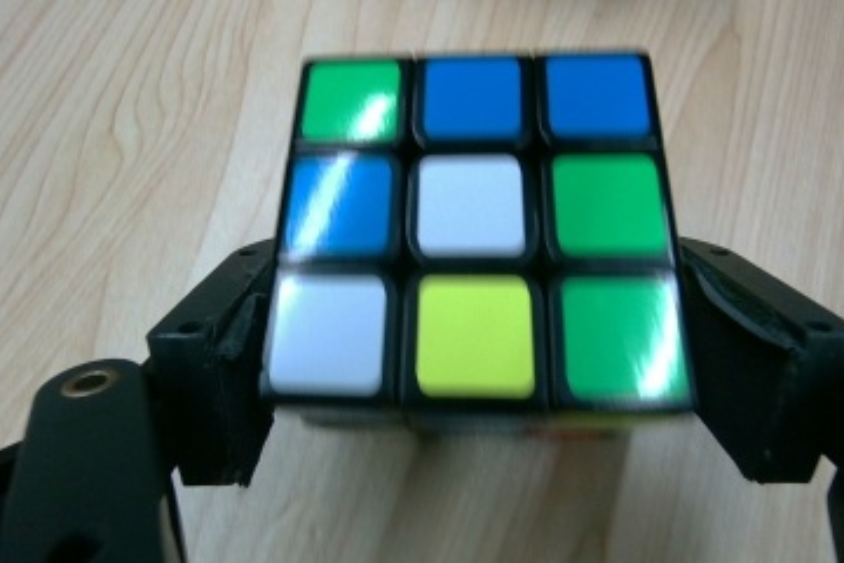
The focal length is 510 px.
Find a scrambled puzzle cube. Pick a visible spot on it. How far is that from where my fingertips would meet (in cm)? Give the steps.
Where the fingertips would meet: at (486, 290), depth ~ 11.2 cm
Scrambled puzzle cube: at (477, 292), depth ~ 7.2 cm
Forward = object depth - fingertip depth = 7.2 - 11.2 = -4.0 cm
Right of the fingertips ~ -0.5 cm
Down from the fingertips ~ -0.1 cm
Total distance = sqrt(forward**2 + right**2 + down**2) = sqrt((-4.0)**2 + (-0.5)**2 + (-0.1)**2) = 4.0 cm
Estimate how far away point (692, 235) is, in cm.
12.8
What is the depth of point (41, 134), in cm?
15.1
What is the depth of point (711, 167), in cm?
13.4
